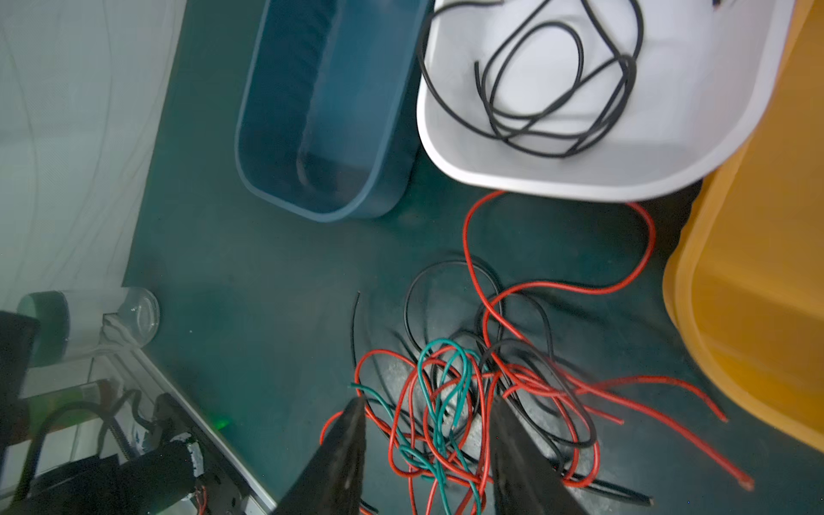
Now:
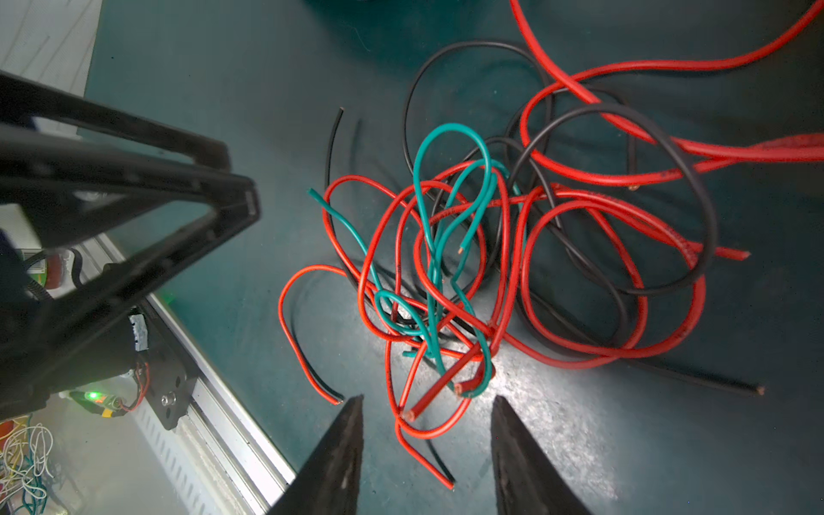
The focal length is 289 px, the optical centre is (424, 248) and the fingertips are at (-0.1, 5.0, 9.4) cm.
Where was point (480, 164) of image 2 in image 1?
[460, 354]
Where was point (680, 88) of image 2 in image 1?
[577, 301]
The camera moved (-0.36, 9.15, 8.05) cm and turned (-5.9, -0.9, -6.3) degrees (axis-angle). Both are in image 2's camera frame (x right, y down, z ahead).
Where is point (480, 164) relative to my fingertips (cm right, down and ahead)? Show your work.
Match in image 1: (460, 354)
Lens distortion: small, but non-square pixels can throw off triangulation
Depth ≈ 14.1 cm
Right of the camera ≈ 2.7 cm
Down from the camera ≈ -3.9 cm
Offset = (right, down, depth) − fingertips = (2.7, -3.9, 14.1) − (-0.1, 5.0, 9.4) = (2.8, -8.9, 4.7) cm
Is that point where the fingertips would close? no
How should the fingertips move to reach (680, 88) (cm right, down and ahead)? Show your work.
Match in image 1: (577, 301)
Lens distortion: small
Corrected for the turn = (577, 301) rotated by (5.9, 0.9, 6.3) degrees = (575, 288)
Disparity in y = 288 − 88 = 200 px
Pixels from centre = 288 − 248 = 40 px
Depth = (focal length × move down − pixels from centre × move ahead) ÷ disparity = (289 × 9.15 − 40 × 8.05) ÷ 200 = (2644.35 − 322) ÷ 200 = 2322.35 ÷ 200 = 11.6 cm
Right of the camera ≈ 10.3 cm
Down from the camera ≈ -6.1 cm
Offset = (right, down, depth) − fingertips = (10.3, -6.1, 11.6) − (-0.1, 5.0, 9.4) = (10.4, -11.1, 2.2) cm
Is that point where the fingertips would close? no
